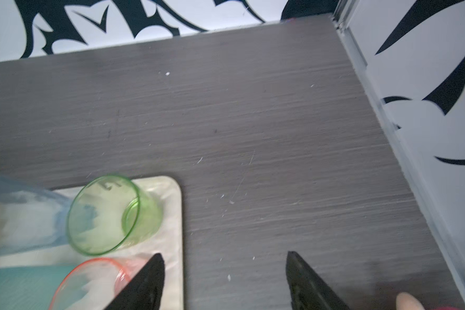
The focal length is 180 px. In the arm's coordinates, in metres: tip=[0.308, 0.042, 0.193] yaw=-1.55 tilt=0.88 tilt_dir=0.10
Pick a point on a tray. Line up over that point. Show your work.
Tray: at (176, 207)
Where the gripper would land: (243, 248)
Gap right in the picture ≈ -0.109 m
Gap up in the picture ≈ 0.056 m
Picture right, in the arm's axes = (cos(yaw), sin(yaw)) = (cos(-1.55), sin(-1.55)) = (0.021, -1.000)
Picture up, in the arm's axes = (-sin(yaw), cos(yaw)) = (1.000, 0.021)
Move = gap right × picture right + gap up × picture up = -0.109 × (0.021, -1.000) + 0.056 × (1.000, 0.021) = (0.054, 0.110) m
Target = tip + move = (0.308, 0.042) + (0.054, 0.110) = (0.362, 0.152) m
Length of the move = √(0.054² + 0.110²) = 0.123 m
Lined up before the move (within 0.02 m)? 0.123 ≥ 0.02, so no
